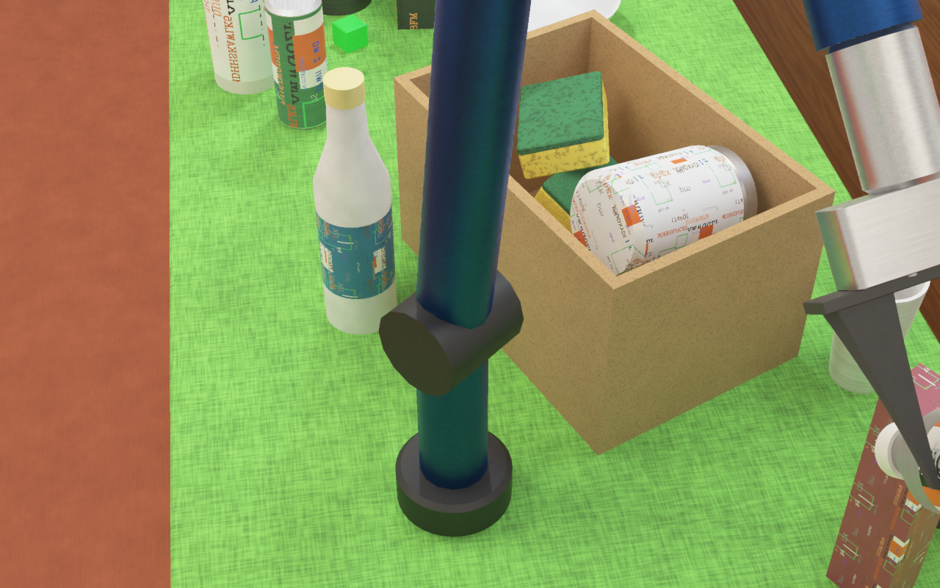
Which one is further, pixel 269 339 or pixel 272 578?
pixel 269 339

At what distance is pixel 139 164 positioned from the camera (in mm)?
2633

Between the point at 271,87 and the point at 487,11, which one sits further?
the point at 271,87

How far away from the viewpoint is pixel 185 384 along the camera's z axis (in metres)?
1.071

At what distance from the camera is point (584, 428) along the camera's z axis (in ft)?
3.340

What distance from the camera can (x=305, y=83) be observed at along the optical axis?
1.285 m

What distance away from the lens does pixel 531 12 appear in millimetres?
1480

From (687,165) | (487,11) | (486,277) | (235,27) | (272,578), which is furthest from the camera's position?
(235,27)

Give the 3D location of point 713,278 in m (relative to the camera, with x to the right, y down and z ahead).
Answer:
(0.174, -0.011, 0.959)

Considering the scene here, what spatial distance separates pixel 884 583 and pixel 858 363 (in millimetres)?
324

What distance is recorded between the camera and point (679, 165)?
0.995 metres

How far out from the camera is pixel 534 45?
1139mm

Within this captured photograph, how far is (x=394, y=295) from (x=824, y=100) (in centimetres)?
88.0

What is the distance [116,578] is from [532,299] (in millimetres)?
1129

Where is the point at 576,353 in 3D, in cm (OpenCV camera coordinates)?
(7.8, 4.4, 98.5)

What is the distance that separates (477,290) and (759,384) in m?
0.346

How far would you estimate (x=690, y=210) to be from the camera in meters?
0.981
